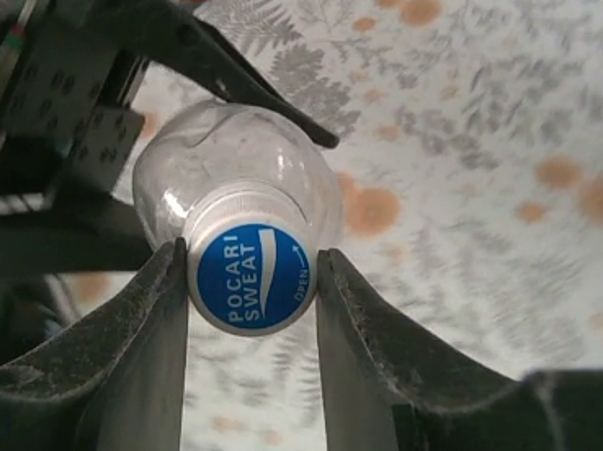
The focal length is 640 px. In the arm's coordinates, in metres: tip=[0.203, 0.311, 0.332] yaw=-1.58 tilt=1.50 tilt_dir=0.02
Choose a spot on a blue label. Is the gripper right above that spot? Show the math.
Blue label: at (254, 268)
Going straight down, the gripper lands at: (255, 258)
Offset right in the image ≈ 0.003 m
Offset up in the image ≈ -0.006 m
Image right, in the arm's axes = (cos(yaw), sin(yaw)) = (cos(-1.58), sin(-1.58)) = (-0.009, -1.000)
Image up, in the arm's axes = (-sin(yaw), cos(yaw)) = (1.000, -0.009)
Move = offset right · image right + offset up · image up = 0.003 · (-0.009, -1.000) + (-0.006) · (1.000, -0.009) = (-0.006, -0.003) m
Target = tip + move = (0.203, 0.311) + (-0.006, -0.003) = (0.197, 0.308) m
Length of the move = √((-0.006)² + (-0.003)²) = 0.007 m
Lined up (within 0.02 m)? 0.007 < 0.02, so yes
